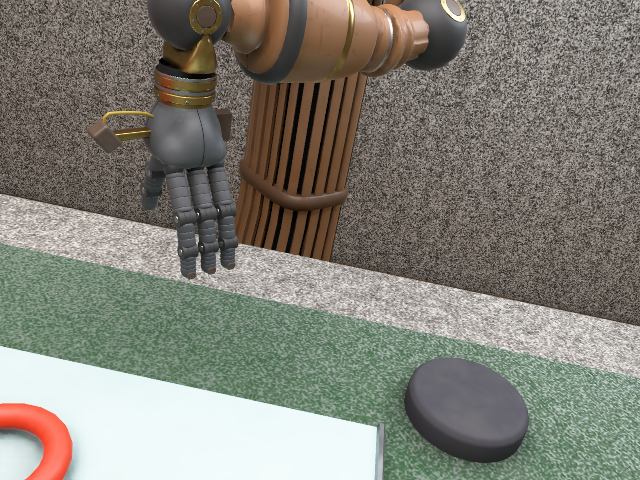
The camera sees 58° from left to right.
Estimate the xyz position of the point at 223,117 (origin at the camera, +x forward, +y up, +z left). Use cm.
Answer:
(61.2, 12.9, 10.2)

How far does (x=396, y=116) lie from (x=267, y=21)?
1.757 m

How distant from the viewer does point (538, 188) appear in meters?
2.322

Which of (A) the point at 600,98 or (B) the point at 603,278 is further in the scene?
(B) the point at 603,278

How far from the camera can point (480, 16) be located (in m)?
2.059

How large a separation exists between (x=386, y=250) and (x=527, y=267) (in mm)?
605

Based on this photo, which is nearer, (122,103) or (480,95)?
(480,95)

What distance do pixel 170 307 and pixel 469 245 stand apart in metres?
1.859

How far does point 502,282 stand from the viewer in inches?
99.84

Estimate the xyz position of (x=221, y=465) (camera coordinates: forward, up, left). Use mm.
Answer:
(592, -230, 100)

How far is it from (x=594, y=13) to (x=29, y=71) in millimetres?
2159

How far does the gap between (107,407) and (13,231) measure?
451 mm

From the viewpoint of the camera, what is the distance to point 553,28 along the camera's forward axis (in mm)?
2049

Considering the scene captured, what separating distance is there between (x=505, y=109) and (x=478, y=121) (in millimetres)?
106

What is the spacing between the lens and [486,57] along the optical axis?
6.955ft

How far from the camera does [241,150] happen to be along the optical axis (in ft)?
7.876

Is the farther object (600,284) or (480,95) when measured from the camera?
(600,284)

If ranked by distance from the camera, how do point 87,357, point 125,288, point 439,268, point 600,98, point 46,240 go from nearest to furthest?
point 87,357 < point 125,288 < point 46,240 < point 600,98 < point 439,268

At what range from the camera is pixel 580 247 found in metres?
2.417

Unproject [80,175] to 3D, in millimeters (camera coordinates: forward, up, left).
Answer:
(2545, 283, 1049)

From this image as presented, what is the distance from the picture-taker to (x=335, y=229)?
1441 millimetres

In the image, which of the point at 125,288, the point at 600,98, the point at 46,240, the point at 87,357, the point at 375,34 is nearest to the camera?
the point at 375,34

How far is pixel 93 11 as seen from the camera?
7.264 ft
